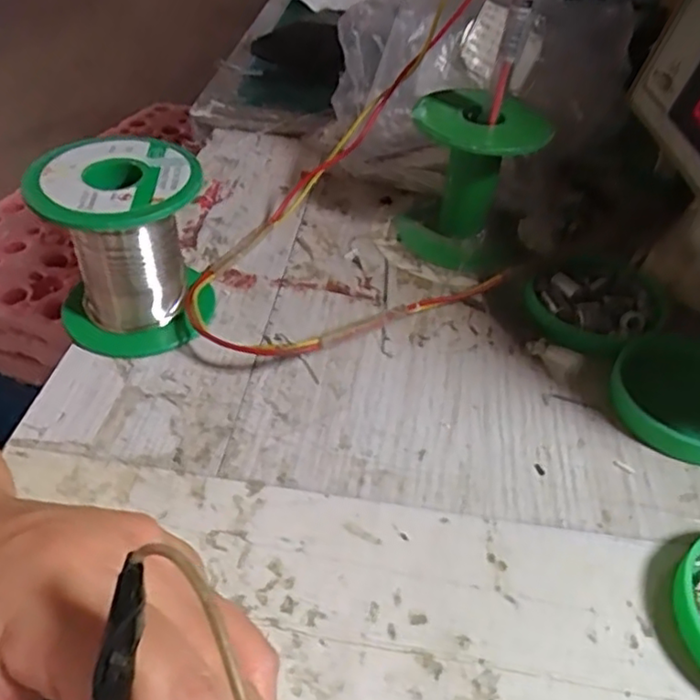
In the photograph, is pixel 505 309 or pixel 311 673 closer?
pixel 311 673

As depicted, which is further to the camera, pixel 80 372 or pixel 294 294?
pixel 294 294

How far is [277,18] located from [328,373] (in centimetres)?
49.9

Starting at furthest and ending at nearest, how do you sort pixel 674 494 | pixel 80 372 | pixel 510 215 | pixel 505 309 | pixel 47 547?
pixel 510 215 → pixel 505 309 → pixel 80 372 → pixel 674 494 → pixel 47 547

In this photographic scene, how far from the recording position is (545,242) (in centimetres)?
35.5

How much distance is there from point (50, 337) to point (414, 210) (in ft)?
1.59

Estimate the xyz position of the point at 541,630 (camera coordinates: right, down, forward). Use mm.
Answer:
(61, 89, 207)

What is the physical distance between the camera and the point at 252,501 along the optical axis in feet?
0.77

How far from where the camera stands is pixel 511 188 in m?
0.37

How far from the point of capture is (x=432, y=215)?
0.37 meters

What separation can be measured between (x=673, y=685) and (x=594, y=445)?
0.302 feet

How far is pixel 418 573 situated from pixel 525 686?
46 millimetres

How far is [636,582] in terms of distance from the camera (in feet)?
0.72

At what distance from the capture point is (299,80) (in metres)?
0.51

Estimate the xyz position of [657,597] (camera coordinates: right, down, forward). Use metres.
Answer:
(0.102, 0.082, 0.215)

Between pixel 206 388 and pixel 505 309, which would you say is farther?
pixel 505 309

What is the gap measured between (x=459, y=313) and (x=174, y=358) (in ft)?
0.45

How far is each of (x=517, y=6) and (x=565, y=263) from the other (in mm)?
122

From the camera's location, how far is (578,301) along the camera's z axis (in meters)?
0.31

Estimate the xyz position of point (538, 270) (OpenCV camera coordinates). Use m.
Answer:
(0.096, -0.041, 0.331)

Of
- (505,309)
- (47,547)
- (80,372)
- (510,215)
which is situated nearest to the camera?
(47,547)

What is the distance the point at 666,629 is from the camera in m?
0.21

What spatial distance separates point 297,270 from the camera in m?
0.34
